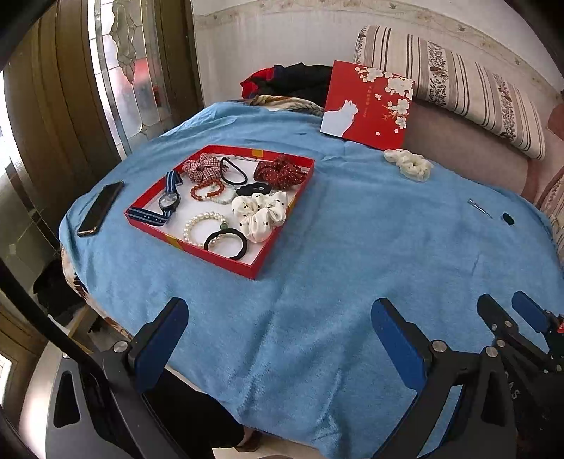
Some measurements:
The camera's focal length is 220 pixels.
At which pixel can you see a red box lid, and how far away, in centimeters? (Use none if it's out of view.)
column 368, row 106, 47.6 cm
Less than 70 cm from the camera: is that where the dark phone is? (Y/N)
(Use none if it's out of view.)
Y
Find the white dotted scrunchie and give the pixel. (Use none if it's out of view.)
column 261, row 212
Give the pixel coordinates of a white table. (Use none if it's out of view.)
none
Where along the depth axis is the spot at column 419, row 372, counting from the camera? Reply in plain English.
Maybe 5.5 cm.
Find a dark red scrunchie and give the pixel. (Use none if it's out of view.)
column 280, row 173
